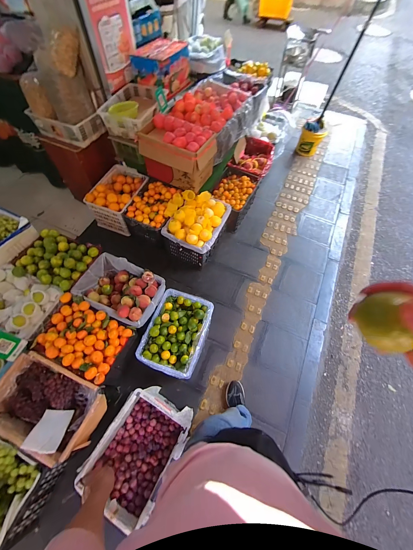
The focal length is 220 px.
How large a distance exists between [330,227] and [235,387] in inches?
66.31

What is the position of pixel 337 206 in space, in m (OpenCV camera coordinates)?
(1.334, -0.697, 2.281)

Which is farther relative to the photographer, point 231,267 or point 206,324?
point 231,267

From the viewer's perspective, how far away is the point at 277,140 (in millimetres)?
2189

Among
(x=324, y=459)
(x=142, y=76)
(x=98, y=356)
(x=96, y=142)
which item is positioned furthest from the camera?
(x=96, y=142)

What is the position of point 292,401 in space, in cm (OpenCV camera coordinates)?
(55.6, 82.0, 145.3)

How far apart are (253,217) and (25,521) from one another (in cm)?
224.4

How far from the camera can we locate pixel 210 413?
51.91 inches

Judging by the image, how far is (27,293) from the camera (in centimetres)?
129.0

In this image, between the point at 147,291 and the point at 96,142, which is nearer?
the point at 147,291

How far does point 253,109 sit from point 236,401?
2.341m

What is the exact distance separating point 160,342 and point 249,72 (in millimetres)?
2590

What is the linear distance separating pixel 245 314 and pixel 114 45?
207.7 cm

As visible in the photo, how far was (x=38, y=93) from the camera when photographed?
1.464 m

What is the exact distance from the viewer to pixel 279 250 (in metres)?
1.932

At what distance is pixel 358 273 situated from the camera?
6.740 ft

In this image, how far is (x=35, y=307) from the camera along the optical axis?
4.047 feet

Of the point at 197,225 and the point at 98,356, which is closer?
the point at 98,356

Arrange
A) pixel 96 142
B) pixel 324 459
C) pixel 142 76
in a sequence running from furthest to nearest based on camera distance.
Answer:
pixel 96 142, pixel 142 76, pixel 324 459

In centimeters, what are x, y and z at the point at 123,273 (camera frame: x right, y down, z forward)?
(-55.7, -0.7, 150.4)

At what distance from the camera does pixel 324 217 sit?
219.7 cm

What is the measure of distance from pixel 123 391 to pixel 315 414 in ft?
3.993

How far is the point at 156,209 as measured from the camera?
5.553ft
